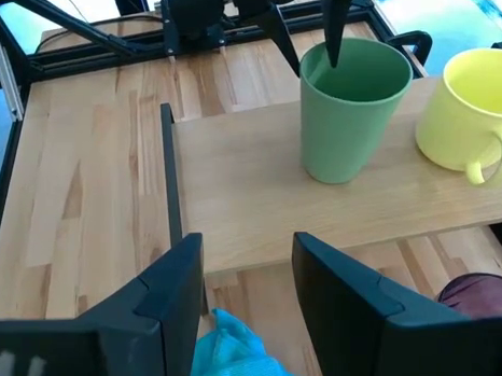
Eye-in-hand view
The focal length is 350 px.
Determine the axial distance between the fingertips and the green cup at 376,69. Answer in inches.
It's 10.0 in.

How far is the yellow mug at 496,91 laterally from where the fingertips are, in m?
Around 0.256 m to the right.

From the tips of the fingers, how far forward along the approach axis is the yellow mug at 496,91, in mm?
About 250 mm along the axis.

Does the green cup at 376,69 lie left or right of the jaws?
My answer: right.

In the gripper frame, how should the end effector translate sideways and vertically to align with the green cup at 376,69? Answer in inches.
Go 5.4 in to the right and 1.7 in up.

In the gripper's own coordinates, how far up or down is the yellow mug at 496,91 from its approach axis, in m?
Move the gripper 0.025 m up.

